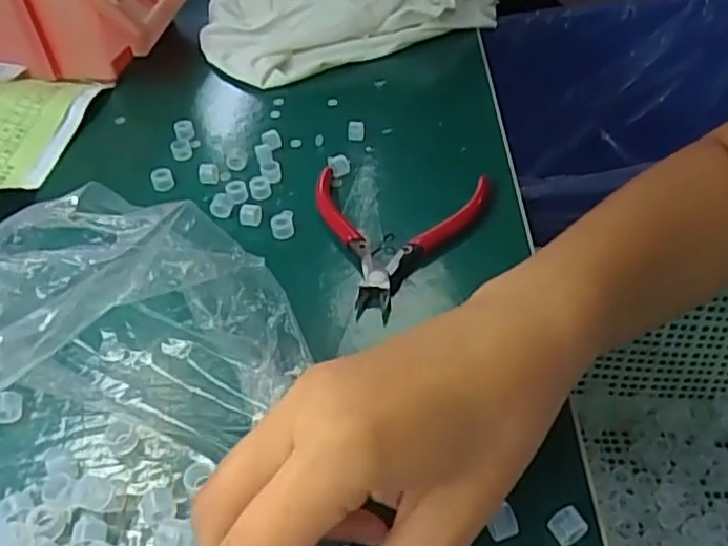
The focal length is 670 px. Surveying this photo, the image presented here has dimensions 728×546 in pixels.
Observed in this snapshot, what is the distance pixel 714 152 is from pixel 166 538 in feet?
1.05

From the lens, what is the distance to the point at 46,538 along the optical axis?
25.4 centimetres

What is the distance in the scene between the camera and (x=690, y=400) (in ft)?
1.38

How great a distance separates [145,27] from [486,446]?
1.305 ft

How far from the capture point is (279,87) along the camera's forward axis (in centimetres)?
48.9

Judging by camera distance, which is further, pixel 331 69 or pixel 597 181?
pixel 597 181

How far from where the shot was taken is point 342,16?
0.51m

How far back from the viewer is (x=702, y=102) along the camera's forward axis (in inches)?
37.93

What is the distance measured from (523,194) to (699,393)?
0.27 meters

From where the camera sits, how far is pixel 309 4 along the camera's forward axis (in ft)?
1.73

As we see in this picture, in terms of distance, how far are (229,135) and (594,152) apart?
27.98 inches

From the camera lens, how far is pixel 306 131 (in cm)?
44.0

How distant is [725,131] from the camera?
361 millimetres

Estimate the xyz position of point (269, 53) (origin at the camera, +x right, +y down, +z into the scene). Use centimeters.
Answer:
(-7.1, -16.8, 50.4)

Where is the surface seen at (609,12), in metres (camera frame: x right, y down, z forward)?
(0.347, -0.369, 0.913)

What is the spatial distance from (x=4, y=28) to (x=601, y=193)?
522 mm

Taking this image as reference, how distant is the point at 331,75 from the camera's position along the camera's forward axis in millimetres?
503

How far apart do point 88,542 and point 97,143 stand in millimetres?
290

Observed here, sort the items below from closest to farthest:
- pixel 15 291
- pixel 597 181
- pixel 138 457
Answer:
pixel 15 291
pixel 138 457
pixel 597 181

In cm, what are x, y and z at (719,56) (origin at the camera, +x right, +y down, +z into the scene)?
(51.8, -31.6, 93.9)

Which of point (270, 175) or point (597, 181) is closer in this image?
point (270, 175)

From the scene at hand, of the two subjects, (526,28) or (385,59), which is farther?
(526,28)

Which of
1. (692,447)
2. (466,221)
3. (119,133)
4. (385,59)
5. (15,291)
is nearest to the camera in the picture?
(15,291)
